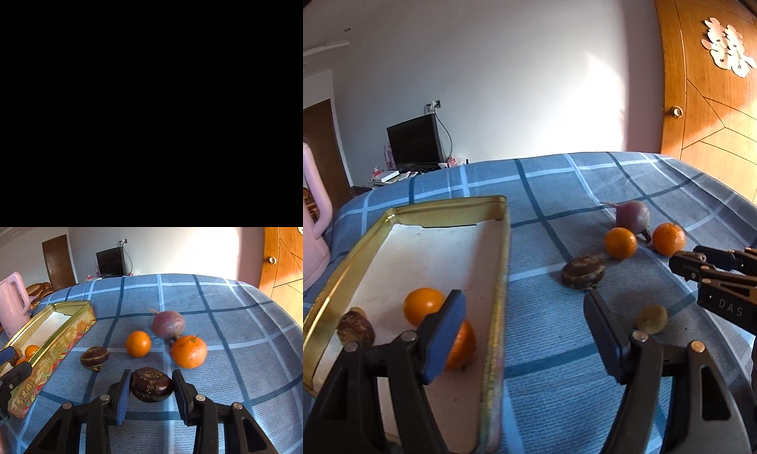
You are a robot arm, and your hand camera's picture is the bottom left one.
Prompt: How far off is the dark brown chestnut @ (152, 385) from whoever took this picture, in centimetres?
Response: 10.1 cm

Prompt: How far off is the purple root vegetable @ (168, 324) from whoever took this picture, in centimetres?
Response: 18.9 cm

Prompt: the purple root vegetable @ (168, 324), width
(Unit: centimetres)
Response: 5.1 cm

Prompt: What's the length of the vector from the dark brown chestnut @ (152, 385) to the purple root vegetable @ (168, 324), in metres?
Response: 0.109 m

